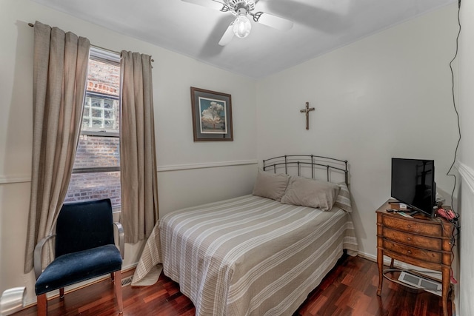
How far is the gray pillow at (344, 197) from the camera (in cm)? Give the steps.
Opposite edges: (343, 182), (346, 212)
True span ≈ 35.6 cm
Span in pixels = √((346 - 343)² + (212 - 182)²) = 30 px
Focal length ≈ 200 px
Depth = focal length × true span / span in pixels = 200 × 35.6 / 30 = 237.3 cm
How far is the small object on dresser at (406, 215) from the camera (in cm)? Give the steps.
Opposite edges: (398, 212), (413, 218)
True span ≈ 12.9 cm
Span in pixels = √((413 - 398)² + (218 - 212)²) = 16 px
Depth = focal length × true span / span in pixels = 200 × 12.9 / 16 = 161.2 cm
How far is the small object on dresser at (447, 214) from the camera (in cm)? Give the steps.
Opposite edges: (435, 211), (457, 216)
True span ≈ 16.8 cm
Span in pixels = √((457 - 435)² + (216 - 211)²) = 23 px
Depth = focal length × true span / span in pixels = 200 × 16.8 / 23 = 146.1 cm
